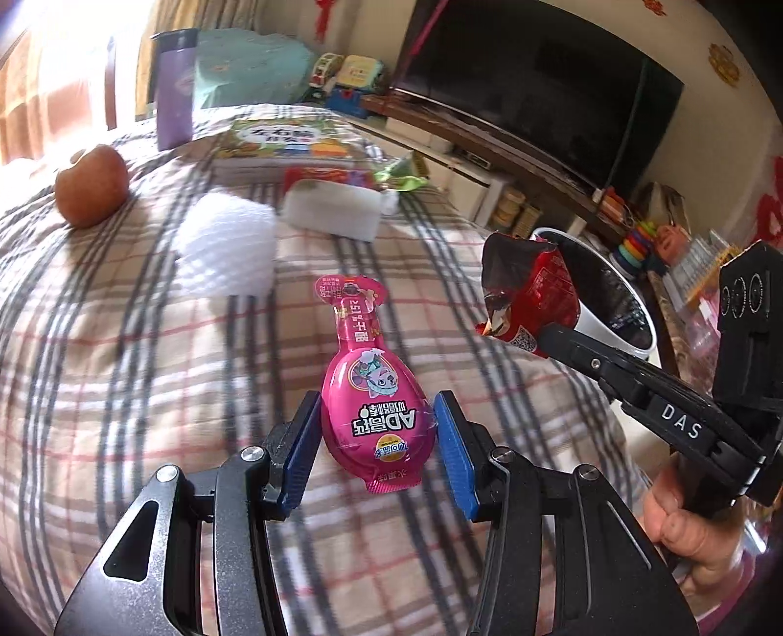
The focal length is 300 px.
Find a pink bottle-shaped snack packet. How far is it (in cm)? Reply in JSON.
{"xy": [376, 411], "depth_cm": 10.7}
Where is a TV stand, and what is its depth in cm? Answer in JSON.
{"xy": [504, 157], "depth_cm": 94.0}
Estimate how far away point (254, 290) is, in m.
0.17
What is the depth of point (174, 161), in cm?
27.4
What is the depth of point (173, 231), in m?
0.20
